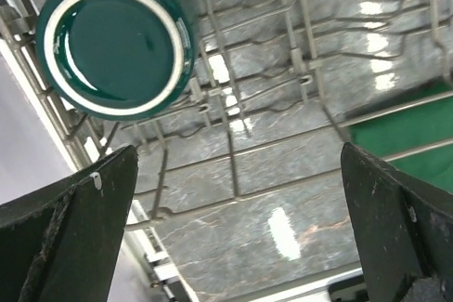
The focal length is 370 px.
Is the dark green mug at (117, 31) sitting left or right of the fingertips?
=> left
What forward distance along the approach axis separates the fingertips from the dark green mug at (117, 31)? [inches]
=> 2.6
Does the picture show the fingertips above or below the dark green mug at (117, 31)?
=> below
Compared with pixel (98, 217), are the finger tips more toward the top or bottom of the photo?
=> top
